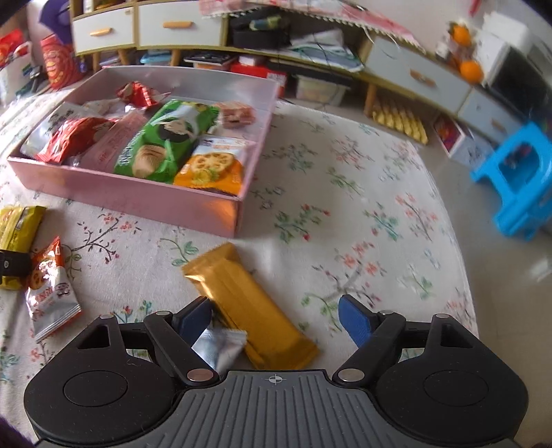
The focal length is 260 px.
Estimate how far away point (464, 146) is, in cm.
88.5
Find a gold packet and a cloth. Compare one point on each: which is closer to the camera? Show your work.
Gold packet: at (275, 346), depth ≈ 14.0 cm
Cloth: at (345, 210), depth ≈ 22.2 cm
Compare the depths: 14.0 < 22.2
Closer to the camera: gold packet
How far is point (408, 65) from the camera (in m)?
0.695
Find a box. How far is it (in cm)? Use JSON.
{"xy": [200, 210], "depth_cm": 16.4}
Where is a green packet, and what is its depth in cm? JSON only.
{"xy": [156, 153], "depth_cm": 17.0}
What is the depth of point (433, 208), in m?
0.248
